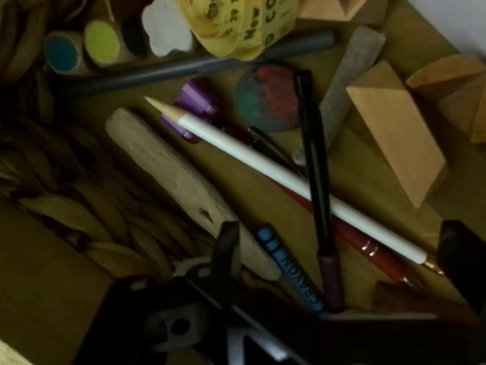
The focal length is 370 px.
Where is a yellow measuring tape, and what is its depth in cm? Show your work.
Pixel: (238, 27)
Edges: (192, 30), (291, 30)
Size in the image = 291 − 192 = 99 px
Physical size ≈ 4.0 cm
Depth = focal length × physical size ÷ size in the image = 370 × 4.0 ÷ 99 = 14.9 cm
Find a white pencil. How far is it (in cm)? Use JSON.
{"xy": [200, 128], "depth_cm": 18.3}
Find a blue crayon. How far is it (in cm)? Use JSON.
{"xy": [272, 245], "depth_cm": 20.5}
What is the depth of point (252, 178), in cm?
20.0
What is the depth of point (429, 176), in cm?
16.3
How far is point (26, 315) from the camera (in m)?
0.126
